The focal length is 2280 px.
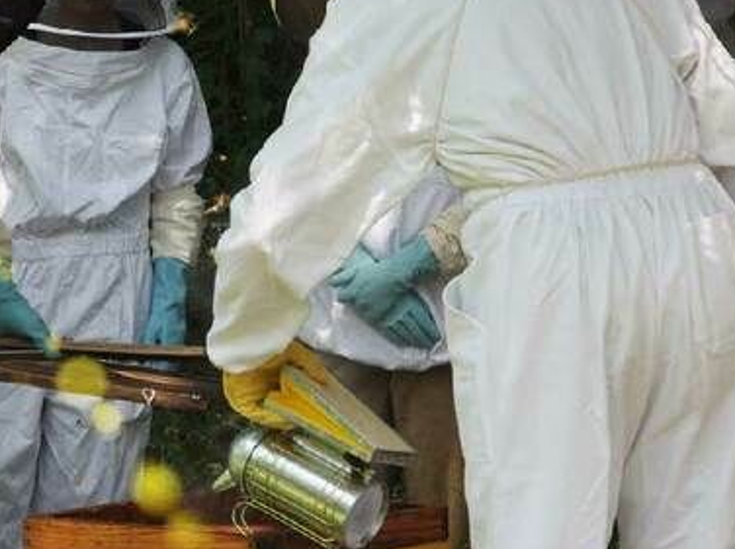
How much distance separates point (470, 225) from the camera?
11.2 ft

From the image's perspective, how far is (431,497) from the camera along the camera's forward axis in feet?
16.7

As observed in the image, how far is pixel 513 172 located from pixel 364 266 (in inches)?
59.1

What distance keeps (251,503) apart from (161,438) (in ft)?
11.2

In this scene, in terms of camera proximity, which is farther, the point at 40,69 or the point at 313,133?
the point at 40,69

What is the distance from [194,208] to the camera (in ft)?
18.6

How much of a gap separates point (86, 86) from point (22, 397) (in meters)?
0.78

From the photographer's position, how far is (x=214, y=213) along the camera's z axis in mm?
7277

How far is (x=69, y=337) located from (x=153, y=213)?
40 cm

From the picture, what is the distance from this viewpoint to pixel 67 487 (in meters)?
5.64

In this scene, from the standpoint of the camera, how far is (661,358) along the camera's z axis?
333 centimetres

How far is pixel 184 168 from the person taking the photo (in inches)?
224

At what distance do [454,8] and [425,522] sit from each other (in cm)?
100

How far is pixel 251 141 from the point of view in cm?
700

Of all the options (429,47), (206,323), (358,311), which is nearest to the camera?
(429,47)

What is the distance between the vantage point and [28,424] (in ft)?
18.3

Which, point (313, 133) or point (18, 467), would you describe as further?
point (18, 467)

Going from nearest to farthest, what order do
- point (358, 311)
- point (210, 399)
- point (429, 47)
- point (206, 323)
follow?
point (429, 47) < point (210, 399) < point (358, 311) < point (206, 323)

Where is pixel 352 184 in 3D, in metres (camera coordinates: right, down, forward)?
(-0.02, -0.13, 3.39)

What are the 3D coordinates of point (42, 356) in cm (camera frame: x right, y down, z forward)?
(-62, 16, 433)

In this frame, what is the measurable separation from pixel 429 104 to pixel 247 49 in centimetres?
365

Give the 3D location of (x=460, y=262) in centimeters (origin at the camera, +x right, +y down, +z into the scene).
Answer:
(19, -2, 479)

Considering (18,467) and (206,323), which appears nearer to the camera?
(18,467)
